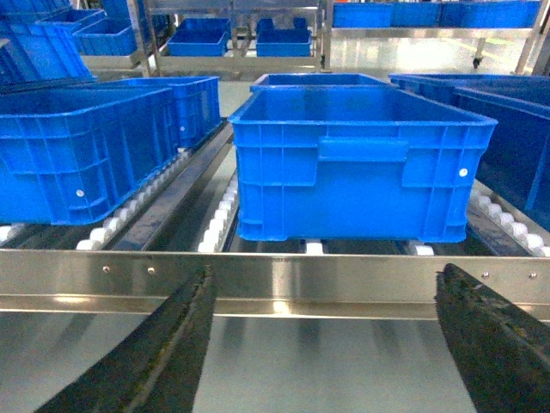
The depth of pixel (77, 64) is 1.063 metres.
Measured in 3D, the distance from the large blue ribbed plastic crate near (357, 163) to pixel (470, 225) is 0.196 metres.
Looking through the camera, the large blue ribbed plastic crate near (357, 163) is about 0.418 metres away.
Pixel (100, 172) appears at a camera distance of 0.520 metres.
